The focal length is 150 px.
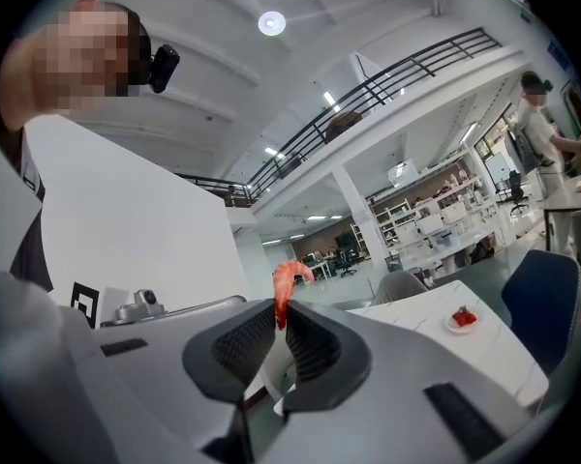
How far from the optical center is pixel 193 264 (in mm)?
1028

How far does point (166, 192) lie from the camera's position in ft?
3.484

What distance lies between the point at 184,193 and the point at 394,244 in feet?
9.794

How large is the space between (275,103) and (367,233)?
4.133 m

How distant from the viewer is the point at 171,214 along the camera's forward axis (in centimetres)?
104.1

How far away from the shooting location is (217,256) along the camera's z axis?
1.245 meters

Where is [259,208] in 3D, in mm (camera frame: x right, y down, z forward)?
(-786, -615, 3680)

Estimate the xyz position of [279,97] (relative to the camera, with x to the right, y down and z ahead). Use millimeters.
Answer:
(-266, -3704, 3134)

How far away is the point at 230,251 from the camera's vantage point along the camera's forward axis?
140.2 cm

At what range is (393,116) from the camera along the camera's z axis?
1.709 m

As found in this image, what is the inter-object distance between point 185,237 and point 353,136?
9.106ft

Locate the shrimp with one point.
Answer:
[286,281]

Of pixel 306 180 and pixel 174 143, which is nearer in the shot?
pixel 306 180

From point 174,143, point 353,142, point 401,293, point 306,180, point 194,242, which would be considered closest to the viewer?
point 401,293

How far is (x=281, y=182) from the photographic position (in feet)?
10.254

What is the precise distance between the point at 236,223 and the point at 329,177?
7.685 ft

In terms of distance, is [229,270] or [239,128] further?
[239,128]

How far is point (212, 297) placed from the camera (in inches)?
41.21
